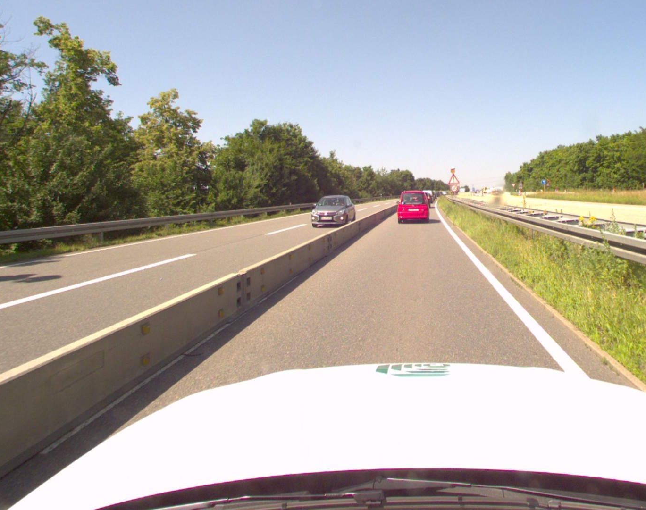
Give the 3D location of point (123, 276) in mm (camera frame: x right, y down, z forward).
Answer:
(-3736, 344, 9843)

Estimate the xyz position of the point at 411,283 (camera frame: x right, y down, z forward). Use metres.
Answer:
(1.53, 0.47, 7.78)

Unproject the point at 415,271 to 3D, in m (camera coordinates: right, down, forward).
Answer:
(1.83, 0.32, 8.91)

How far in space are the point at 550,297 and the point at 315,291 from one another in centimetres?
356

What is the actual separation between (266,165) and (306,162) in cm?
1639

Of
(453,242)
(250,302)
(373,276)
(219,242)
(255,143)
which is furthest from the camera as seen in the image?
(255,143)

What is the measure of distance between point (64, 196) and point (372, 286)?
15534mm

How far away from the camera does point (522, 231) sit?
11.7 metres

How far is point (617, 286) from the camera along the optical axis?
5.24 meters

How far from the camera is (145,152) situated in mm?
32653

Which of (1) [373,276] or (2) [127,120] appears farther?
(2) [127,120]

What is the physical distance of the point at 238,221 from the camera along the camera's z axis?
27.3 metres

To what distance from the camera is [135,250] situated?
1501cm

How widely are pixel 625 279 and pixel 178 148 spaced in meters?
31.6

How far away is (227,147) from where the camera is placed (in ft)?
152

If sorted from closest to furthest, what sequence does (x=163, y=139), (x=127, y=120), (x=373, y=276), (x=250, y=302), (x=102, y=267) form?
(x=250, y=302), (x=373, y=276), (x=102, y=267), (x=163, y=139), (x=127, y=120)

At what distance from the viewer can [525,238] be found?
10417mm

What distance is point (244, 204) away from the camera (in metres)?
34.4

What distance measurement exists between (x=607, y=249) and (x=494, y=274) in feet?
9.08

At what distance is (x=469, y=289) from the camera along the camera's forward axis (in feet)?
22.8

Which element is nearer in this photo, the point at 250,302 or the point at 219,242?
the point at 250,302

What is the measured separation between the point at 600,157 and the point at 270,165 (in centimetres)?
6087

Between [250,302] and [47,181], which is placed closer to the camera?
[250,302]
